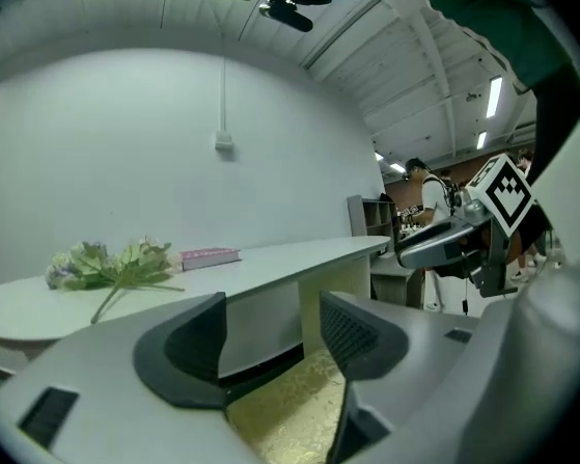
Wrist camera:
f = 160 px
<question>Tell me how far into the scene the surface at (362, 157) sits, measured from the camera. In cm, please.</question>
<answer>around 153.7 centimeters</answer>
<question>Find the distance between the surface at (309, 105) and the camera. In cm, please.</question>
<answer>around 111.7 centimeters</answer>
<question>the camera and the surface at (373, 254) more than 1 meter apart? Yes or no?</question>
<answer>yes</answer>
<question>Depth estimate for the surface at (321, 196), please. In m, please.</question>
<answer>around 1.067 meters</answer>
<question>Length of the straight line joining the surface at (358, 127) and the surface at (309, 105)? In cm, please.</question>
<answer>around 84.5 centimeters</answer>
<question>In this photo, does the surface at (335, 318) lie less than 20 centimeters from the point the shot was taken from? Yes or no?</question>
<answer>yes</answer>
